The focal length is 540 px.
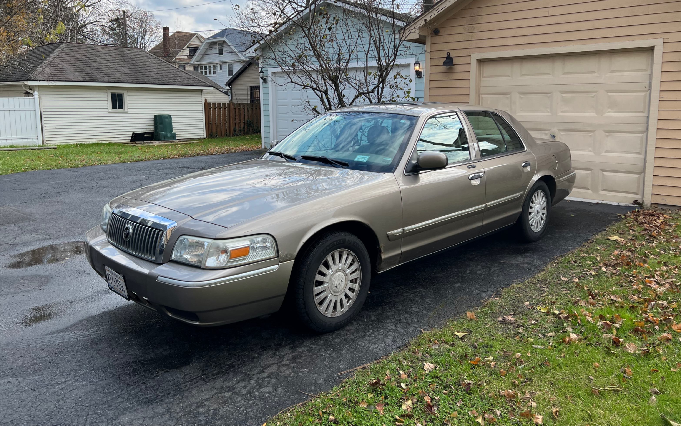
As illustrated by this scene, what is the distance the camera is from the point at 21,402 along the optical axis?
120 inches

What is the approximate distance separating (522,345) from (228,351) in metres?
2.06

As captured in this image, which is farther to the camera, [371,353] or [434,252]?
[434,252]

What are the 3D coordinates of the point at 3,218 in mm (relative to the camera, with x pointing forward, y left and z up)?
(7746, 4874, -83)

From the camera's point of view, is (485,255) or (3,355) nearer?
(3,355)

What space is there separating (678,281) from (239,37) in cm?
4527

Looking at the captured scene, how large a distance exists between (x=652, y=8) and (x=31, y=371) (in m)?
8.97

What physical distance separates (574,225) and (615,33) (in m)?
3.25

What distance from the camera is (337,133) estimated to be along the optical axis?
5.11 m

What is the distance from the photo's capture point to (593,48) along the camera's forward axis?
8.46 m

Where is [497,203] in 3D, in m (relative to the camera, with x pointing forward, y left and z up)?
(5.49, -1.61, 0.09)

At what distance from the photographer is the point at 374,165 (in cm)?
453

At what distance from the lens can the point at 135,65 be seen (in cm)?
2481

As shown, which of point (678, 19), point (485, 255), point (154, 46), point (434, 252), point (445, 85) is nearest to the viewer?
point (434, 252)

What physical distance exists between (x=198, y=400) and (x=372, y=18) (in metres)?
8.93

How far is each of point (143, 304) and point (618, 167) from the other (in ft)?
25.6

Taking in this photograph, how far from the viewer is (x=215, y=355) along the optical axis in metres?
3.69

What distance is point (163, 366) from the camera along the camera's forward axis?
3516 millimetres

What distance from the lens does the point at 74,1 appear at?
31.3 meters

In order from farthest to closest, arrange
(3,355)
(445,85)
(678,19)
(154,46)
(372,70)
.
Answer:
(154,46)
(372,70)
(445,85)
(678,19)
(3,355)

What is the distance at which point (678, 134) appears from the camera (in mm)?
7969

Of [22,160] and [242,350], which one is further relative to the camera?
[22,160]

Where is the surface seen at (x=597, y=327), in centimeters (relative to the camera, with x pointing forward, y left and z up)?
(396, -190, -85)
